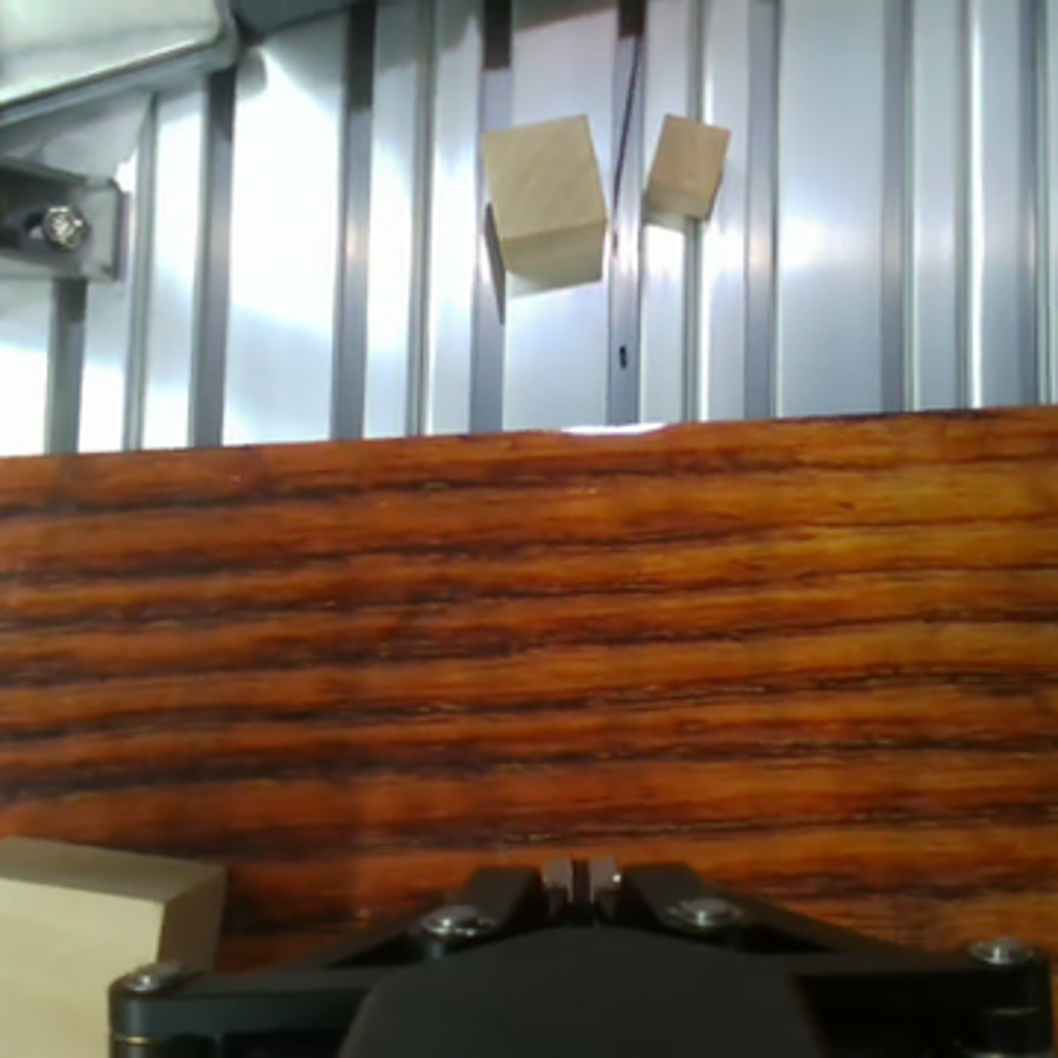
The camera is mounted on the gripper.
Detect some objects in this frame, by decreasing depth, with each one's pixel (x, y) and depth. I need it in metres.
- wooden block: [686, 174]; 0.372 m
- wooden block: [548, 198]; 0.361 m

